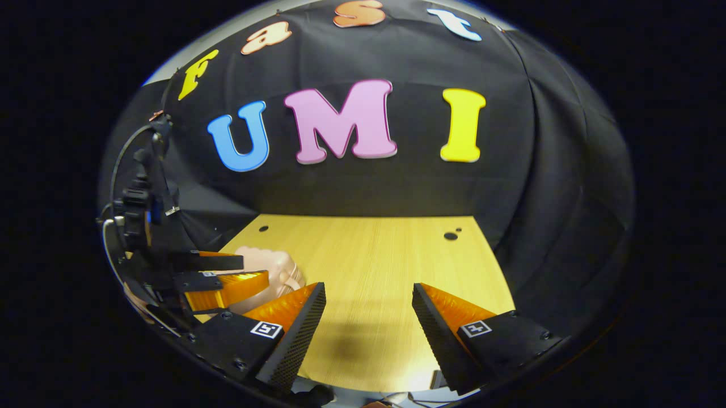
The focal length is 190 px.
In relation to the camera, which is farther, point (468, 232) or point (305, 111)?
point (468, 232)

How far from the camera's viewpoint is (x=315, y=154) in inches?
24.70

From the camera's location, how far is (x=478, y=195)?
64.3 cm

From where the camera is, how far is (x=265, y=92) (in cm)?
47.8

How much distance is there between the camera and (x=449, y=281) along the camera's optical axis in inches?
17.74

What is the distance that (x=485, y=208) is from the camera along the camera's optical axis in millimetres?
672

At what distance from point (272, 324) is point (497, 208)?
0.878 m

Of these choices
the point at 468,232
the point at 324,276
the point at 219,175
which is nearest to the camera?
the point at 324,276

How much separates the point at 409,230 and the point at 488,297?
416mm

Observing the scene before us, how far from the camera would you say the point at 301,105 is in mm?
512

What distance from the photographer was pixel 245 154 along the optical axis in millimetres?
632

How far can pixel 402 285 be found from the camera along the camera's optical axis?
46.8cm

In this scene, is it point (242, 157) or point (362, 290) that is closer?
point (362, 290)

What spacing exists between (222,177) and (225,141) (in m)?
0.239

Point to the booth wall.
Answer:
[556, 187]

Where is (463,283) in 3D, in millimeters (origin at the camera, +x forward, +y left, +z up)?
(433, -287, -244)

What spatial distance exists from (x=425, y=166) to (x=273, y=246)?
0.709 metres

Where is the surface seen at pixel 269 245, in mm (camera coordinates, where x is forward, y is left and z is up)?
(710, 419, -180)
